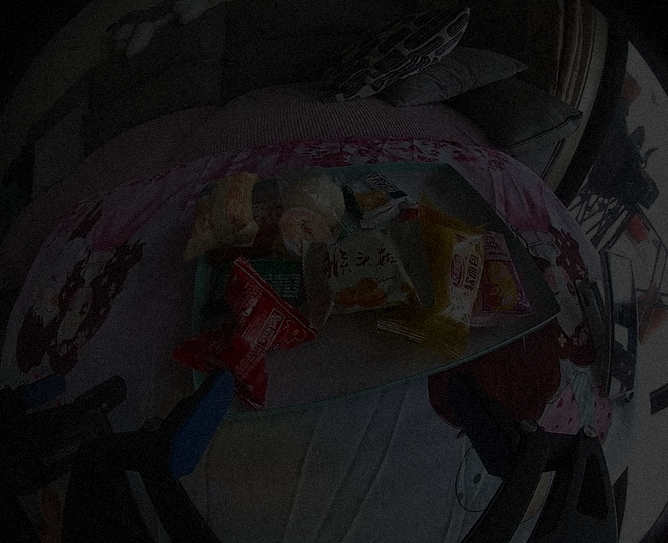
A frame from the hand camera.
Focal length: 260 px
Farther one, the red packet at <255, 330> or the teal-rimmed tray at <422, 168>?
the teal-rimmed tray
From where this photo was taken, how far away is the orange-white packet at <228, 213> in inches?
~6.7 inches
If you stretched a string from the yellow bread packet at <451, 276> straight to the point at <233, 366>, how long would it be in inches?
~5.3 inches
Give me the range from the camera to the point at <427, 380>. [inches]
~6.5 inches
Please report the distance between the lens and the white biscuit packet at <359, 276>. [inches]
~6.2 inches
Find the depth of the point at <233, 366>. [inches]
~5.0 inches
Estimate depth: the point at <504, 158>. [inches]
~14.1 inches
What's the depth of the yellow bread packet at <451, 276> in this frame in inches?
~5.7 inches
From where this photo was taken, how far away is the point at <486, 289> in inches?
~6.5 inches
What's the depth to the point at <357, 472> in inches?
~5.2 inches
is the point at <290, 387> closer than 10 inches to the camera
yep
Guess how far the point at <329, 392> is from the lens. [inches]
~6.3 inches
